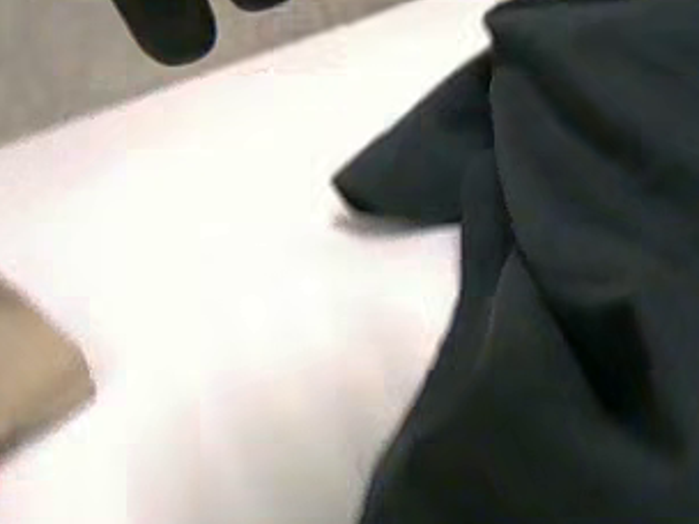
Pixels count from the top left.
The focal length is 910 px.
Question: Guess how far the spot at pixel x=210, y=378 is from the lens.
A: 114.7 cm
B: 35.1 cm
C: 63.5 cm
D: 19.5 cm
Answer: B: 35.1 cm

Question: How far into the scene is the spot at pixel x=438, y=207, counting from the camera?
A: 38.9 cm
B: 11.4 cm
C: 71.8 cm
D: 21.1 cm
Answer: A: 38.9 cm

Question: Which one is more in the foreground, the spot at pixel x=111, y=341 or the spot at pixel x=166, y=90?
A: the spot at pixel x=111, y=341
B: the spot at pixel x=166, y=90
Answer: A: the spot at pixel x=111, y=341

Question: The spot at pixel x=54, y=235 from the spot at pixel x=90, y=357, distance?
A: 15.1 cm
B: 47.4 cm
C: 26.8 cm
Answer: A: 15.1 cm

Question: If I'm looking through this camera, how far away is the spot at pixel x=90, y=357?
A: 20.1 cm
B: 76.0 cm
C: 147.9 cm
D: 39.1 cm
Answer: D: 39.1 cm

Question: What's the depth of the spot at pixel x=54, y=235 in this frame?
A: 73.0 cm
B: 52.1 cm
C: 26.6 cm
D: 37.2 cm
Answer: B: 52.1 cm

Question: Give an estimate of the distance between the spot at pixel x=210, y=378 and the spot at pixel x=111, y=341.
A: 11.4 cm
B: 6.6 cm
C: 2.2 cm
D: 3.8 cm
Answer: B: 6.6 cm

Question: 99 cm — is the spot at pixel x=408, y=19 closer than that to the camera?
A: Yes
B: No
Answer: A: Yes

